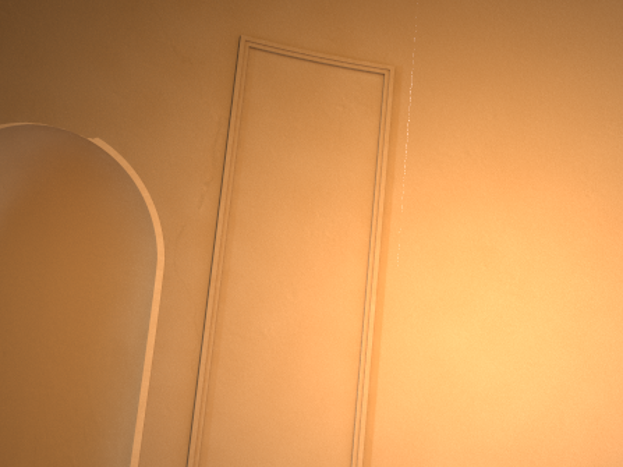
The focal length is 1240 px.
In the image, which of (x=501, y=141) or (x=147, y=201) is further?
(x=501, y=141)

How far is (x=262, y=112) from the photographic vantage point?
5.53m

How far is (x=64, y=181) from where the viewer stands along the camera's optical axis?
5.40 m

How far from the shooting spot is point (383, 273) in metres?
5.38

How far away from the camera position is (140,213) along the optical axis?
17.4 ft

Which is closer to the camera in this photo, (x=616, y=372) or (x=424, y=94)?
(x=616, y=372)

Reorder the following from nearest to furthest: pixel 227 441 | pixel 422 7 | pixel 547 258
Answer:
pixel 227 441
pixel 547 258
pixel 422 7

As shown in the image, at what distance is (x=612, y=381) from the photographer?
5138mm

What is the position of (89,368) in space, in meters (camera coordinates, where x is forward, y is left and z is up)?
(5.26, 0.91, -0.56)

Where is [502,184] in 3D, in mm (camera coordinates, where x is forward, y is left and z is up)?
(5532, -857, 221)

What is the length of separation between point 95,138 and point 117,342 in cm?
84

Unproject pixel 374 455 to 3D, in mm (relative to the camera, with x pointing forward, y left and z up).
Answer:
(5110, -258, -922)

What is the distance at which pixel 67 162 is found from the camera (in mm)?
5344

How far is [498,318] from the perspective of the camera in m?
5.31

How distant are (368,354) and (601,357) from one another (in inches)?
39.4

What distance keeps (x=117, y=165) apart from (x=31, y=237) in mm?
519

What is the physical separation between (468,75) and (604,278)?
1.15 meters

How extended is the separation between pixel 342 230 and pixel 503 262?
0.72 meters

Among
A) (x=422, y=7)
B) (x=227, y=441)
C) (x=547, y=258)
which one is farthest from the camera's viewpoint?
(x=422, y=7)

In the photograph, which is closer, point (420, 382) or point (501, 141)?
point (420, 382)

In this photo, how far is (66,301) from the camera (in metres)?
5.39

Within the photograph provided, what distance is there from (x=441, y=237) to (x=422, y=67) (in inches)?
32.8

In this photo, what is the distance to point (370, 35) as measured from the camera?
5.77 meters
